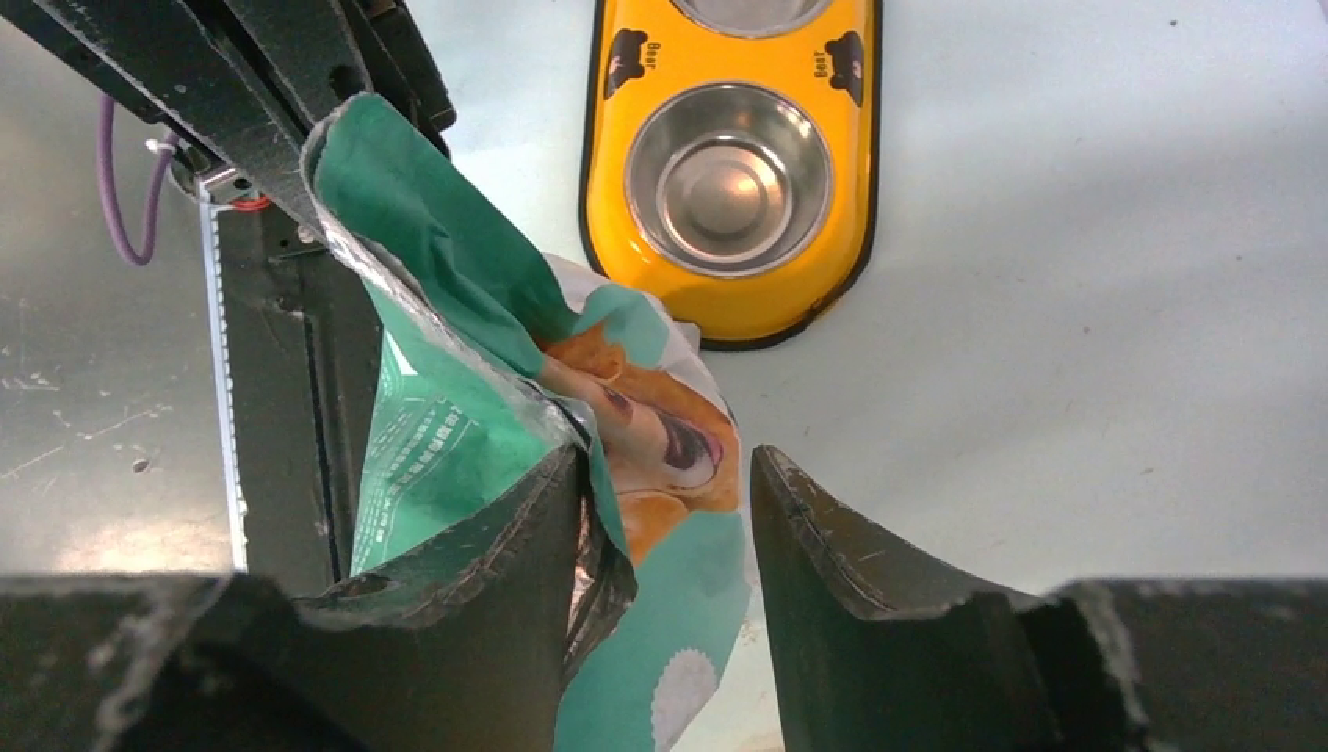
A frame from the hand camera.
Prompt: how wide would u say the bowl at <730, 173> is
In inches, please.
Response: That'd be about 5.5 inches.

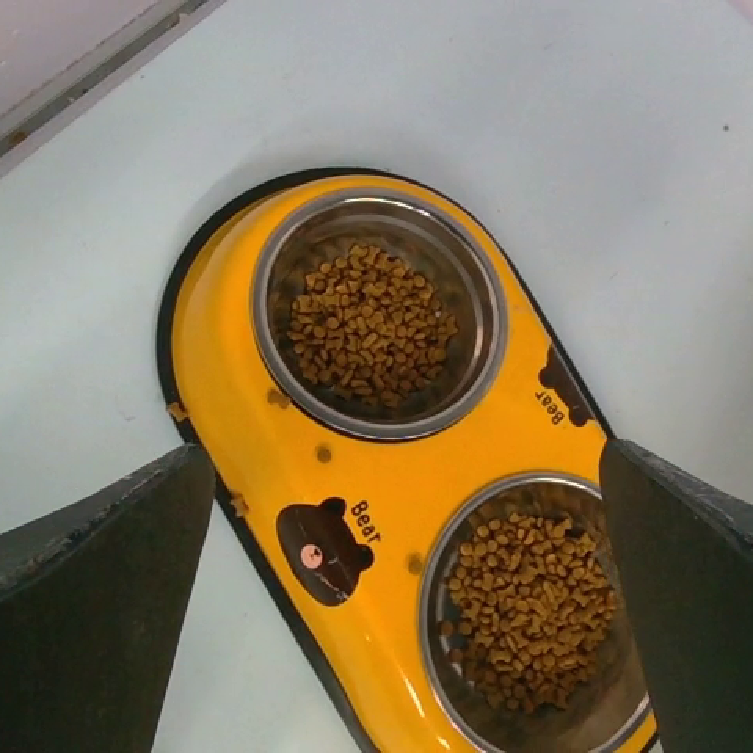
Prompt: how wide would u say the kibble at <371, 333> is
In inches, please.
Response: That'd be about 3.3 inches.

